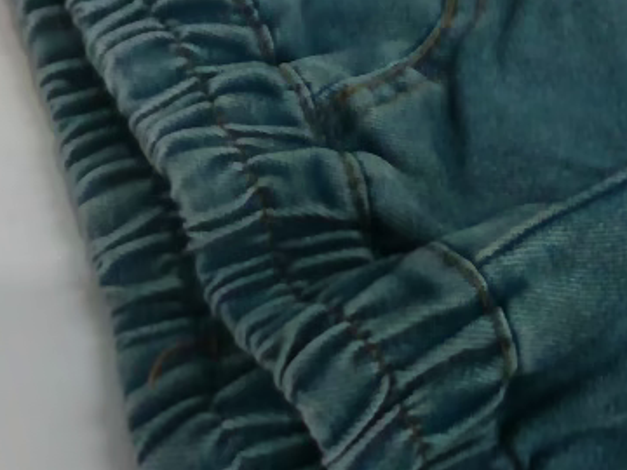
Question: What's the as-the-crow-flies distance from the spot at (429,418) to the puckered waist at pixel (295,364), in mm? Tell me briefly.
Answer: Going straight from the spot at (429,418) to the puckered waist at pixel (295,364) covers 29mm.

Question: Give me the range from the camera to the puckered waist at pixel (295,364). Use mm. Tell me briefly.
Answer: Seen from the camera, the puckered waist at pixel (295,364) lies at a depth of 209mm.

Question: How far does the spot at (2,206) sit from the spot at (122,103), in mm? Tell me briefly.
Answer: The Euclidean distance from the spot at (122,103) to the spot at (2,206) measures 34mm.

